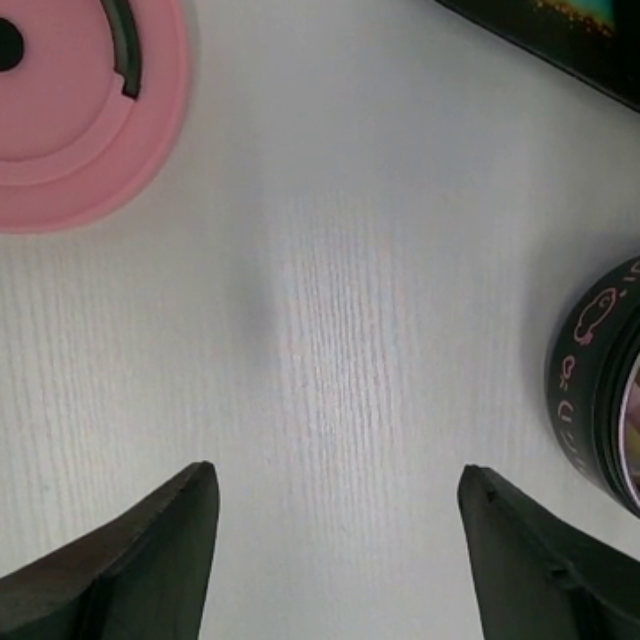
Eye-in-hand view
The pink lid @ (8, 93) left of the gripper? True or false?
true
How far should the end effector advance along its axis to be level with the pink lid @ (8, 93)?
0.142 meters
